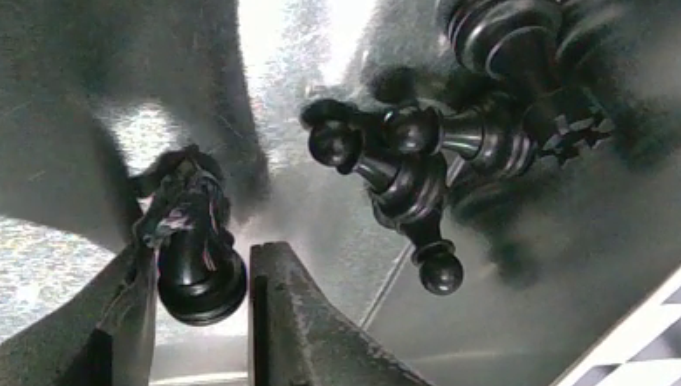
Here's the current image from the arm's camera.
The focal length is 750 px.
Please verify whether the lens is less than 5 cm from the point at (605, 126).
nope

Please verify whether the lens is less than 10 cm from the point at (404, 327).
nope

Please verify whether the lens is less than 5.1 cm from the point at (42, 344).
nope

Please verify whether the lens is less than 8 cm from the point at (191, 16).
nope

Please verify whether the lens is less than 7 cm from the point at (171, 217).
nope

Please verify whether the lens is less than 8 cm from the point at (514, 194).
nope

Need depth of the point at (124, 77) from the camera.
11.2 cm

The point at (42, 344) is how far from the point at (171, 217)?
4.2 cm

